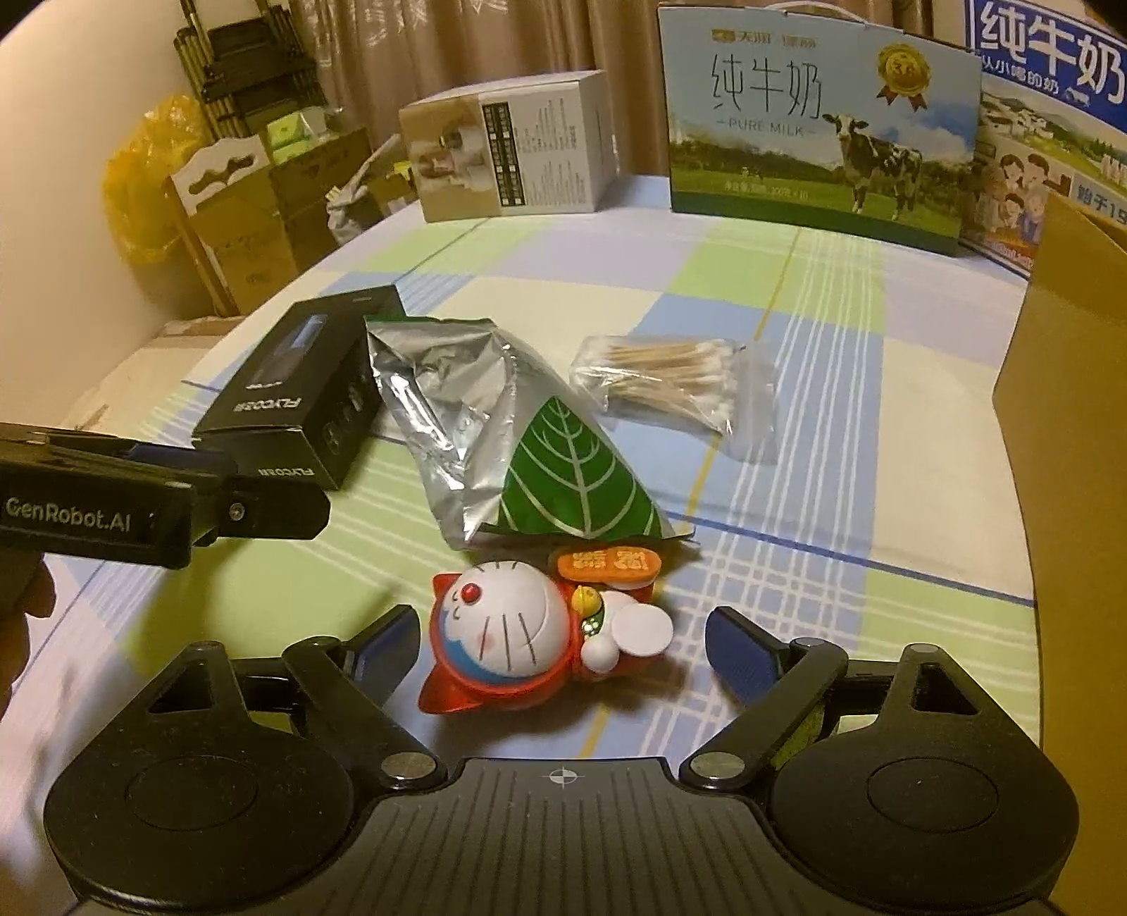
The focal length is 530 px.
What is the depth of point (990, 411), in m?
0.213
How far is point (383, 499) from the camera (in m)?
0.225
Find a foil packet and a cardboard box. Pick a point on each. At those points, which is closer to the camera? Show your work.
Foil packet: at (511, 453), depth ≈ 17.3 cm
Cardboard box: at (530, 144), depth ≈ 39.5 cm
Depths: 17.3 < 39.5
Answer: foil packet
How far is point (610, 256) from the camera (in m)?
0.364
